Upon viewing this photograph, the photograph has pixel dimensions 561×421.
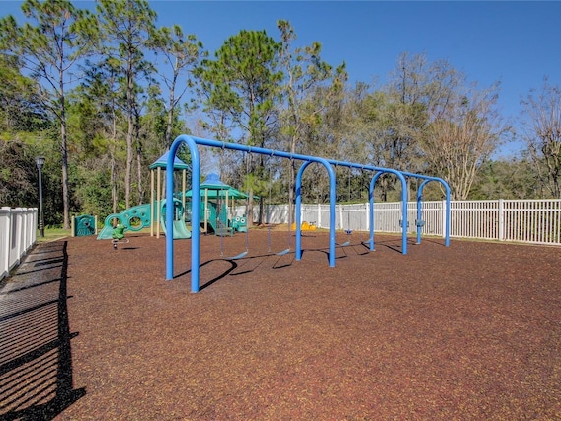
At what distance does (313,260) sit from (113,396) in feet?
20.4

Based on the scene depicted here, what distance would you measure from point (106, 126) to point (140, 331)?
27989mm

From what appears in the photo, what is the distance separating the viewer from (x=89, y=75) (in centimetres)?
2125

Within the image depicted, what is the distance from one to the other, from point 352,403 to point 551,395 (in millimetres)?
1330

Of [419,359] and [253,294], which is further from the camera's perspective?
[253,294]

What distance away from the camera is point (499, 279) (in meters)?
5.74

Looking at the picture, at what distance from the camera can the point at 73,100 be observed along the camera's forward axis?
77.2ft

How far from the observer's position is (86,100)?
21819 millimetres

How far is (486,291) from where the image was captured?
4.91 metres

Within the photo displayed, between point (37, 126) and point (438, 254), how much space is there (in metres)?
28.5

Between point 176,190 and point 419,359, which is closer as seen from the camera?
point 419,359

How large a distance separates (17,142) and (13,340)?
22.8 metres

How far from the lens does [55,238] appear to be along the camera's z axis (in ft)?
46.1

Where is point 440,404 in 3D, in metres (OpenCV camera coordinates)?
(1.00, 1.22, 2.06)

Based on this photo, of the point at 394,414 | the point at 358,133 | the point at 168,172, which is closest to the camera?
the point at 394,414

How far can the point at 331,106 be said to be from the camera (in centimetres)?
2510

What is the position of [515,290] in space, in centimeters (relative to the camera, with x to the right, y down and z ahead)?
(359, 121, 496)

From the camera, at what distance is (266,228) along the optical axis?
2187cm

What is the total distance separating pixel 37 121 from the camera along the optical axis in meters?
24.9

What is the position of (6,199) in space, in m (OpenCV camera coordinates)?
(-16.01, -0.67, 20.00)

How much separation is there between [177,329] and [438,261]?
6495mm

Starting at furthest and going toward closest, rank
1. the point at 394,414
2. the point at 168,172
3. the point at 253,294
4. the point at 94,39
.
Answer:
1. the point at 94,39
2. the point at 168,172
3. the point at 253,294
4. the point at 394,414

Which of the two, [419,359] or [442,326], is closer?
[419,359]
